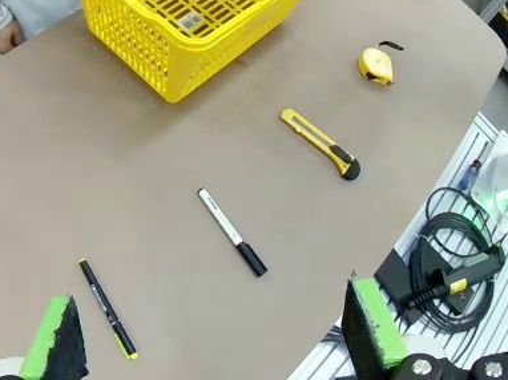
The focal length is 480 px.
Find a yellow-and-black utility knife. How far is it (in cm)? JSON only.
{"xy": [347, 165], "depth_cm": 68.1}
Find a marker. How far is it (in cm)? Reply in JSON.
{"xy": [245, 249], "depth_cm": 60.6}
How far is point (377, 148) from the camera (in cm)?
71.9
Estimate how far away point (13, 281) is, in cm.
55.0
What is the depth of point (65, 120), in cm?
64.8
